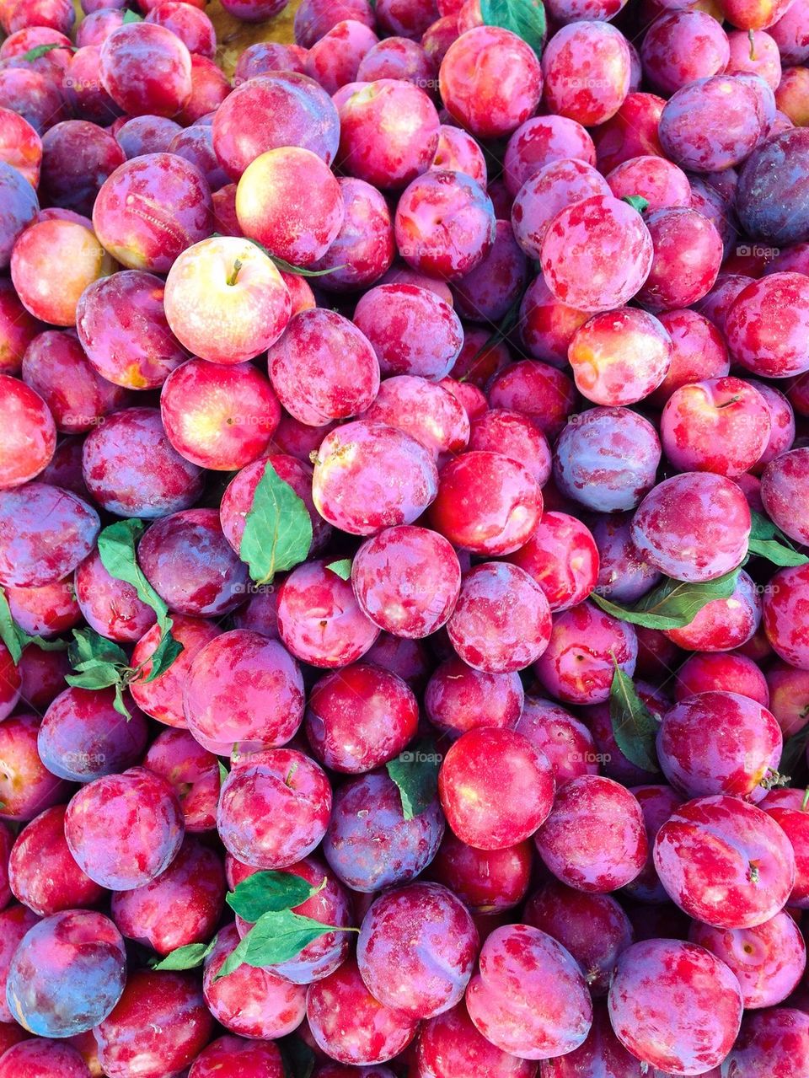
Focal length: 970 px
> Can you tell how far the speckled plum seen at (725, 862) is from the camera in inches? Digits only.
13.3
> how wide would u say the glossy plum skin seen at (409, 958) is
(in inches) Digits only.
1.9
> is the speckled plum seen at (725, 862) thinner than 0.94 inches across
Nope.
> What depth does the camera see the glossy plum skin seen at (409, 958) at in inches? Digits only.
13.2
